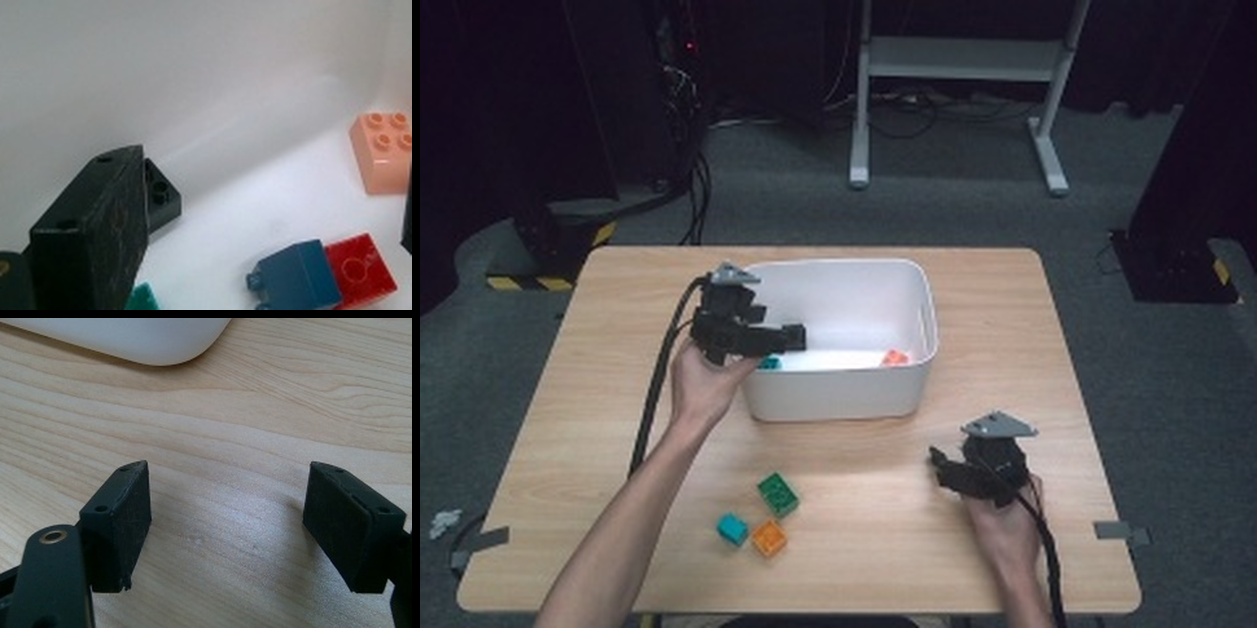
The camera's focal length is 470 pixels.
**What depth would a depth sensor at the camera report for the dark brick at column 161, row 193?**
The dark brick at column 161, row 193 is at a depth of 9.6 inches.

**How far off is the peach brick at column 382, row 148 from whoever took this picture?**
The peach brick at column 382, row 148 has a depth from the camera of 10.6 inches.

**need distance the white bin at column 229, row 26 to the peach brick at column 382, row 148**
Going straight from the white bin at column 229, row 26 to the peach brick at column 382, row 148 covers 4.6 inches.

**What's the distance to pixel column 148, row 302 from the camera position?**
The camera's distance to pixel column 148, row 302 comes out to 8.3 inches.

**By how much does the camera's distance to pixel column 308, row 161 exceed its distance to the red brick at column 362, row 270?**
The distance from the camera to pixel column 308, row 161 exceeds that to the red brick at column 362, row 270 by 2.5 inches.

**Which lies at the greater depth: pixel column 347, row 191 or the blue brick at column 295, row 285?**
Ranking pixel column 347, row 191 and the blue brick at column 295, row 285 by depth, the farther comes out as pixel column 347, row 191.

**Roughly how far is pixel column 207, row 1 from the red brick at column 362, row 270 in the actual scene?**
Going straight from pixel column 207, row 1 to the red brick at column 362, row 270 covers 5.9 inches.

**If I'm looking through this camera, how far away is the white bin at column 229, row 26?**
The white bin at column 229, row 26 sits 9.4 inches from the camera.

